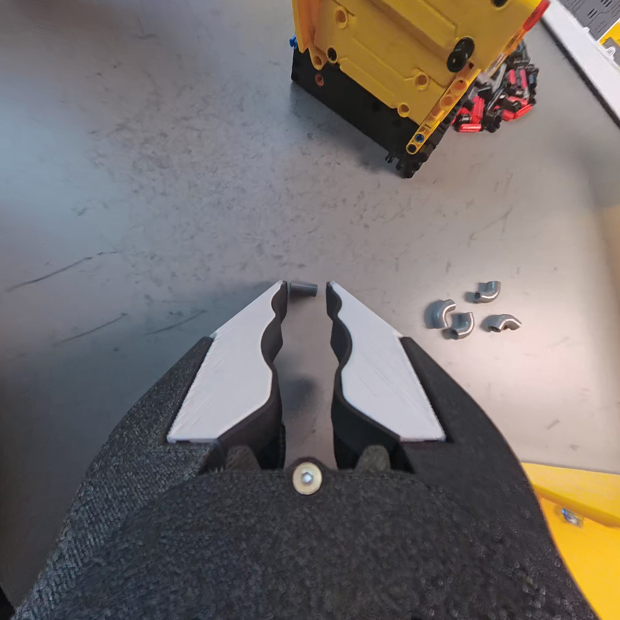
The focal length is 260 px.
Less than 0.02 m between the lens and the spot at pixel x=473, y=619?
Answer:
No.
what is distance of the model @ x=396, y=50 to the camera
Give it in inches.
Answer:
4.8 in.
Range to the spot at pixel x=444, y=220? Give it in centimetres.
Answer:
18.2 cm.
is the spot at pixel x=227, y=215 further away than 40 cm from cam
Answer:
No.
